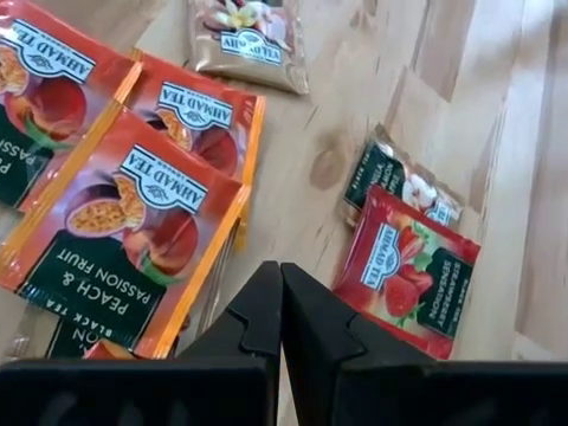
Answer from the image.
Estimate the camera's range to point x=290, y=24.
I'd say 211 millimeters.
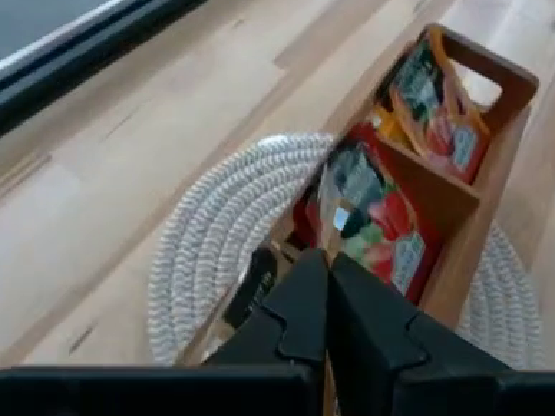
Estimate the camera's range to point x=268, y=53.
I'd say 316 millimeters.
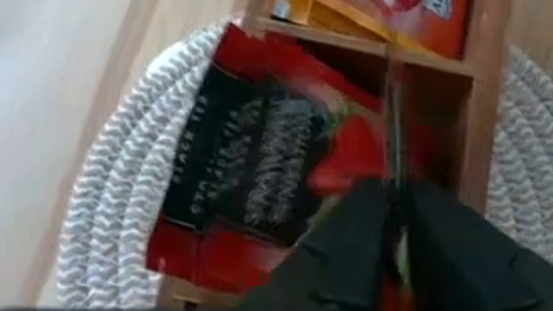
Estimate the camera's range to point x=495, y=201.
I'd say 189 millimeters.
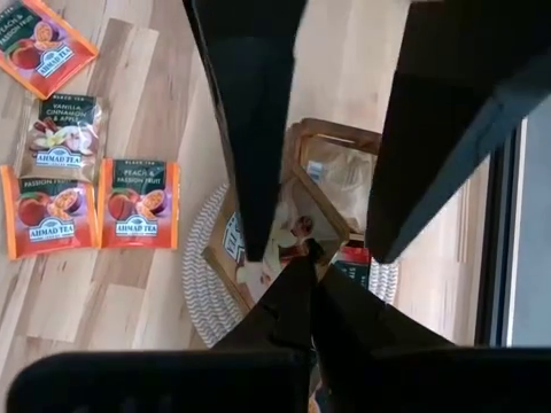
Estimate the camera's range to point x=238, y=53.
I'd say 64 millimeters.
